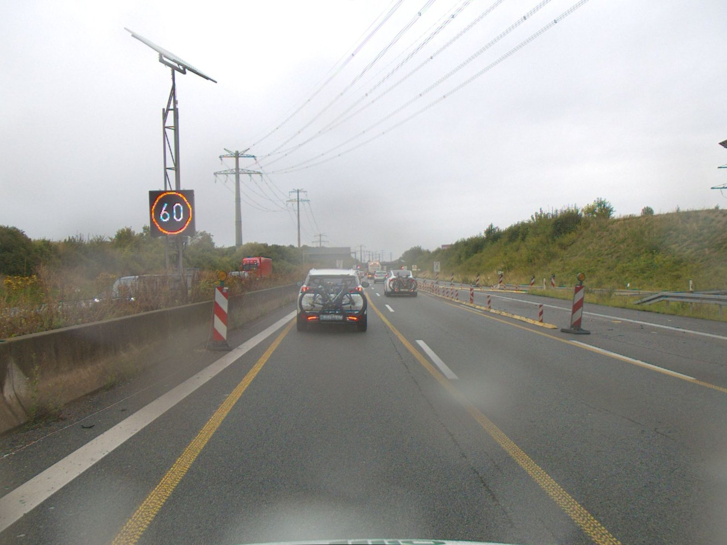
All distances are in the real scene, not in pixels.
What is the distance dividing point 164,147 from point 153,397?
1095cm

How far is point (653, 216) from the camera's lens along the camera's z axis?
67.8m

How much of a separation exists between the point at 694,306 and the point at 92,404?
23.1 m

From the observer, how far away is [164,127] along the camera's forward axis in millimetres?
18499

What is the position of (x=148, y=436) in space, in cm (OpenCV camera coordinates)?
(-200, 146, 681)

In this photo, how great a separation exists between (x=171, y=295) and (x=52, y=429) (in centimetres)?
1009

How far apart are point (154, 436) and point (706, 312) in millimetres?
23412

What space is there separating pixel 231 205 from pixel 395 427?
27.0 ft

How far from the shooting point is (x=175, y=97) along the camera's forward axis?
18.9m

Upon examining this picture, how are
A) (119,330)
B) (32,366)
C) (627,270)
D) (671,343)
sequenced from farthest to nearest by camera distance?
(627,270), (671,343), (119,330), (32,366)

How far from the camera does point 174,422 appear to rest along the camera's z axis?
7386 mm

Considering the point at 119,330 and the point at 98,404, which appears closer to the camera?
the point at 98,404

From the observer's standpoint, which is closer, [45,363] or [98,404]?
[45,363]

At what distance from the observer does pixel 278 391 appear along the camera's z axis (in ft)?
30.8

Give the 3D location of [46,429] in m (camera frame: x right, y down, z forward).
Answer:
(-3.04, 1.43, 6.97)

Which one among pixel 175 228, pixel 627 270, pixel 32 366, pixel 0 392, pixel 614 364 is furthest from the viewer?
pixel 627 270

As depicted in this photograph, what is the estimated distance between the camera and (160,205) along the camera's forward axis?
18.4 metres

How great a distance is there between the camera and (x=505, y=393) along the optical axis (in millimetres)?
9327

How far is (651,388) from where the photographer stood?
990 cm

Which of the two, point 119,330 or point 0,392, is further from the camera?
point 119,330

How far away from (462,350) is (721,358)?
4.68 meters

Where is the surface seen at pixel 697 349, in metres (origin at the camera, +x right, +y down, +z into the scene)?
(6.72, 1.48, 14.94)

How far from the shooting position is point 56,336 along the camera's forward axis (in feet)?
26.6
